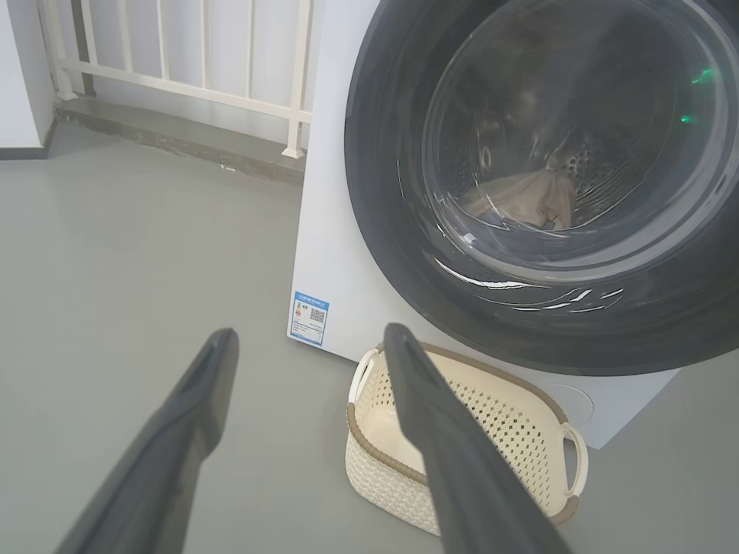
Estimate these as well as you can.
Query: Which lies at the greater depth: pixel 461,285 or pixel 547,81? Tell me briefly.
Result: That's pixel 461,285.
Query: Give the depth of pixel 598,322 relative to the camera. Answer in metres. Tell me briefly.
Result: That's 0.483 m.
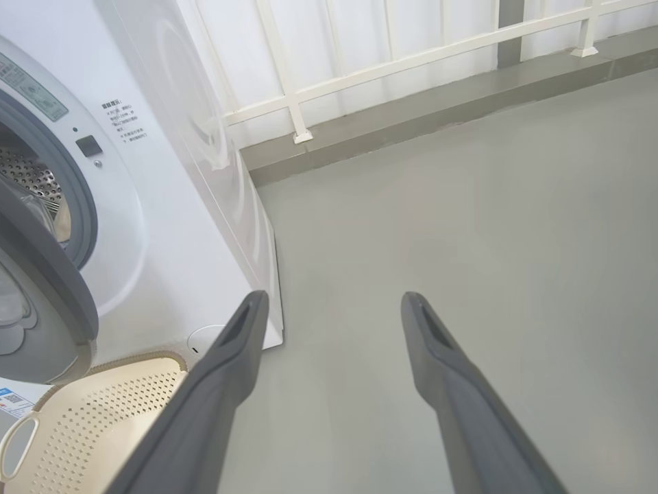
Query: Which lies at the greater depth: pixel 617,49 or pixel 617,341? Tell me briefly.
Result: That's pixel 617,49.
Query: Give the depth of pixel 223,200 relative to the camera. Answer in metres. Tell me briefly.
Result: That's 0.517 m.
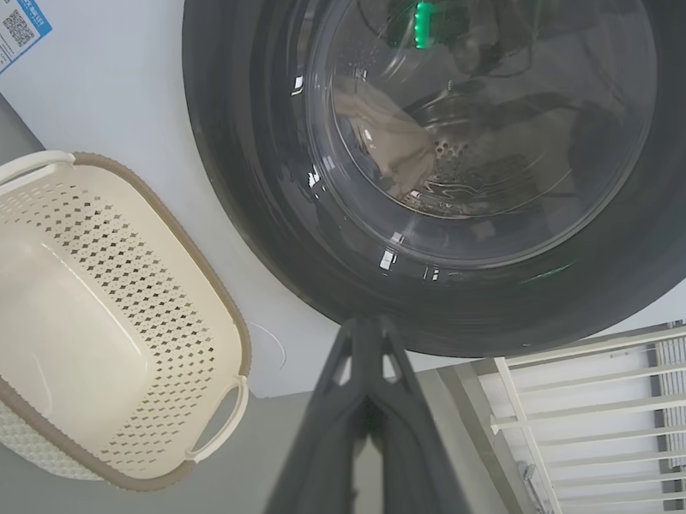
Query: Give the depth of pixel 33,224 relative to the camera. Answer in metres. Tell me briefly.
Result: That's 0.442 m.
